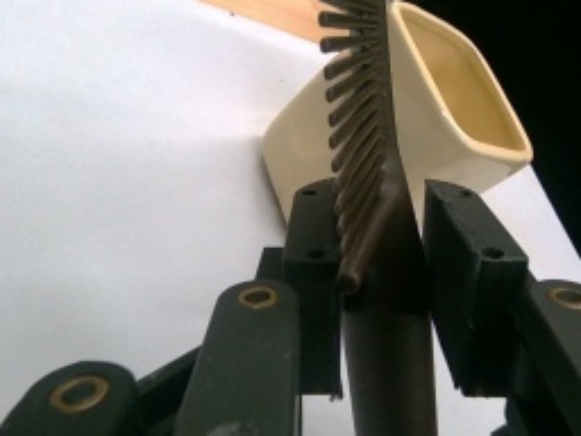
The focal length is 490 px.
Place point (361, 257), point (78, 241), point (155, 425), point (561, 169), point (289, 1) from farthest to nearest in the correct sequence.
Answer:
point (561, 169) > point (289, 1) > point (78, 241) > point (361, 257) > point (155, 425)

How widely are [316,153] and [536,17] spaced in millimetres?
1214

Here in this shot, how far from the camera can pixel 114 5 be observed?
0.275m

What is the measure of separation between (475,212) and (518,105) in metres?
1.303

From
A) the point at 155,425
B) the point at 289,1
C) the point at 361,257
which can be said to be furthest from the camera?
the point at 289,1

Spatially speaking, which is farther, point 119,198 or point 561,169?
point 561,169

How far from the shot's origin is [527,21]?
1.200 m

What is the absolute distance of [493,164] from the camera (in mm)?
210

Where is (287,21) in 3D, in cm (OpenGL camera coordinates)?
(-0.2, 16.7, -42.0)

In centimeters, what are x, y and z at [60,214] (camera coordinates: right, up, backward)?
(-8.9, 0.1, -19.9)

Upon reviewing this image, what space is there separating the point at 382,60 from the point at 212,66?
0.225m

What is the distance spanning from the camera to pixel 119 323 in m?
0.193

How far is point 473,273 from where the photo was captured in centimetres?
7.6

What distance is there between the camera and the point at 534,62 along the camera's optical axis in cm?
119.5

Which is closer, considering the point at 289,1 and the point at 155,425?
the point at 155,425

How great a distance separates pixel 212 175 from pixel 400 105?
0.104 metres

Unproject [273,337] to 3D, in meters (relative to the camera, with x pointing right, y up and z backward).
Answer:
(-0.002, -0.016, -0.065)

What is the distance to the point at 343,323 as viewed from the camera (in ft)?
0.314

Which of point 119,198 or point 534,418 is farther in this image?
point 119,198

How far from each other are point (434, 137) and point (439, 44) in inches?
3.51

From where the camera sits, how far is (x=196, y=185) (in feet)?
0.813

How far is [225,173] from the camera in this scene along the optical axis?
263mm

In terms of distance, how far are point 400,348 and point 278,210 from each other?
18.8cm
